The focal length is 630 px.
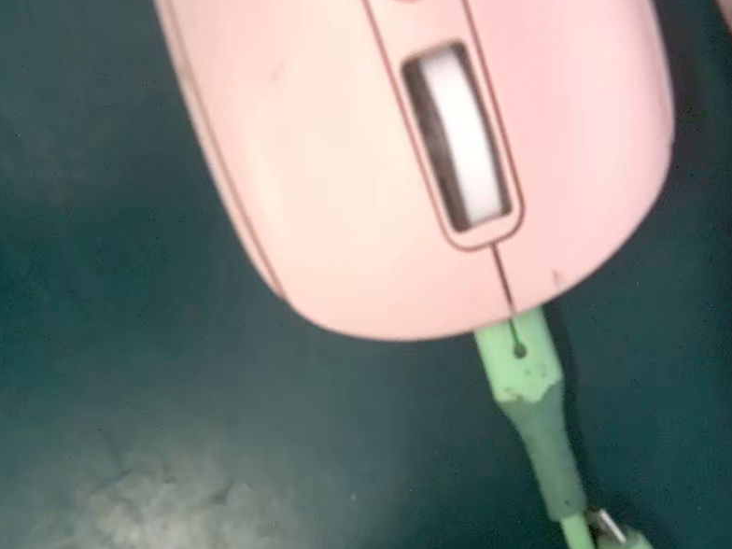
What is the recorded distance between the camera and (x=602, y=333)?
0.321 ft

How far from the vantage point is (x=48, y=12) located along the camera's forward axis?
0.107 metres

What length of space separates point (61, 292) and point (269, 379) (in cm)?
3.4

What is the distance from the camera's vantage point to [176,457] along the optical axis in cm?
10.4

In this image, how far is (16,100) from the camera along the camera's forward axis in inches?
4.24

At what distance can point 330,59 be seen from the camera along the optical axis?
78 mm

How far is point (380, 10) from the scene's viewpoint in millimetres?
76

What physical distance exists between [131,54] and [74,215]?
24 millimetres

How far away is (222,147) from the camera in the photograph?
0.267 feet

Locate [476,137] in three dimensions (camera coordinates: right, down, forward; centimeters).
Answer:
(1.4, -1.6, 7.8)

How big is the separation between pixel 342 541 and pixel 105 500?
3.7cm

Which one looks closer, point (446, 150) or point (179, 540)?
point (446, 150)

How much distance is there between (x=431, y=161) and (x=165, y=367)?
0.055 metres

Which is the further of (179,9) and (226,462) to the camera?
(226,462)

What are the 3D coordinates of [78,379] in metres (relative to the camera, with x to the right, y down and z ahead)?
(-0.043, 0.016, 0.107)

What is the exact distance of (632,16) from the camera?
0.264 ft

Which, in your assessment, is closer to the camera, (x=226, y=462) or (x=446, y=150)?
(x=446, y=150)

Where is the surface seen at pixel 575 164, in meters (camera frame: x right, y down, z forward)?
(0.028, -0.013, 0.079)

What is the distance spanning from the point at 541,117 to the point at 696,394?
0.170 ft

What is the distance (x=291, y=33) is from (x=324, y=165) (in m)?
0.015

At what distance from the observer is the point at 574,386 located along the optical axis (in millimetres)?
97
